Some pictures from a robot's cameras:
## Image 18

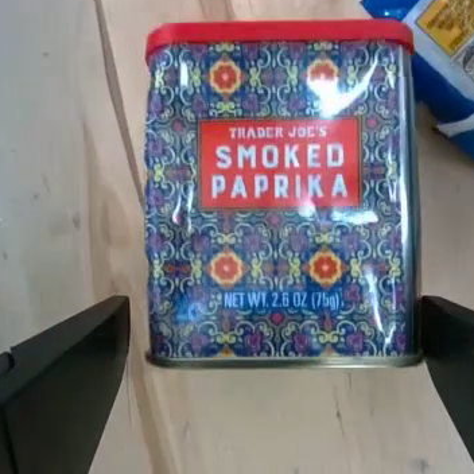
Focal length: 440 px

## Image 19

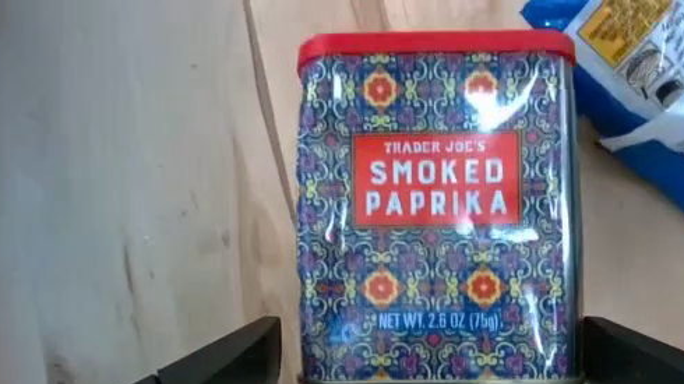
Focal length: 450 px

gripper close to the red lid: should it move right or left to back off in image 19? left
